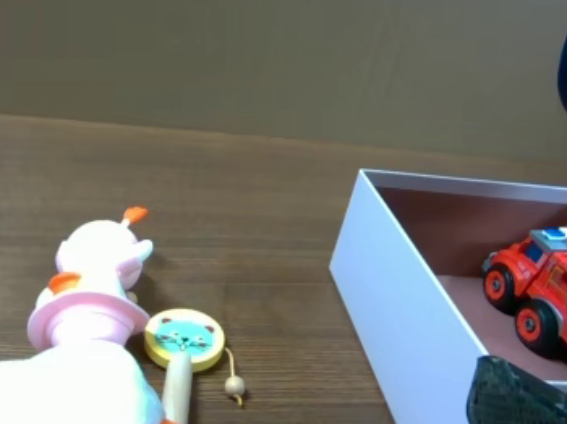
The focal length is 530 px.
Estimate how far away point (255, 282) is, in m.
0.40
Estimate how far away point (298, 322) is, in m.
0.37
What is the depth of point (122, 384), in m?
0.21
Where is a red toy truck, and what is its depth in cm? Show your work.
Position in the image: (554, 282)
Endpoints: (552, 228), (564, 342)
Apparent size = √((564 - 552)² + (342 - 228)²) = 115 px
True size ≈ 8.1 cm
Depth = focal length · true size / apparent size = 530 · 8.1 / 115 = 37.3 cm
